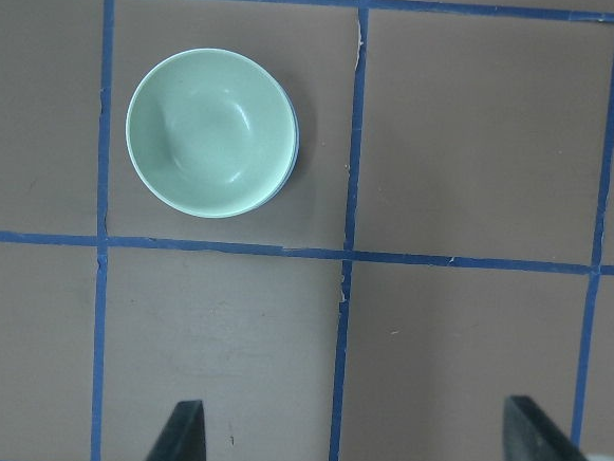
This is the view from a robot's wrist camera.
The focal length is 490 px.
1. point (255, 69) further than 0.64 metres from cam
No.
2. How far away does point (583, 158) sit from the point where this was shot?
I'd say 0.467 metres.
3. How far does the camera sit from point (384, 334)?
Estimated at 0.483 metres.
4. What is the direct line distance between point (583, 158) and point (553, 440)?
I get 0.423 metres.
